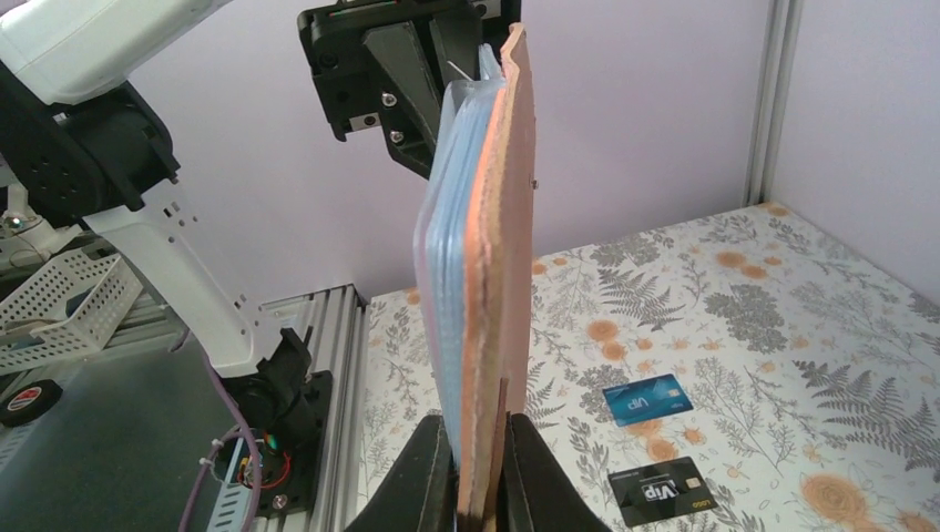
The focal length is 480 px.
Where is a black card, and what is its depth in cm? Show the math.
Location: (661, 490)
Edge pixels: (618, 501), (704, 481)
Apparent size = √((704 - 618)² + (501 - 481)²) = 88 px
True size ≈ 8.4 cm
Depth = focal length × true size / apparent size = 480 × 8.4 / 88 = 45.8 cm
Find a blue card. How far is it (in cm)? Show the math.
Location: (647, 399)
Edge pixels: (611, 408), (683, 391)
Apparent size = √((683 - 611)² + (408 - 391)²) = 74 px
True size ≈ 8.4 cm
Depth = focal length × true size / apparent size = 480 × 8.4 / 74 = 54.5 cm
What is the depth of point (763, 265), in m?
0.675
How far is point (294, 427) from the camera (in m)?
0.540
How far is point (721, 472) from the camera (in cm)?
45.2
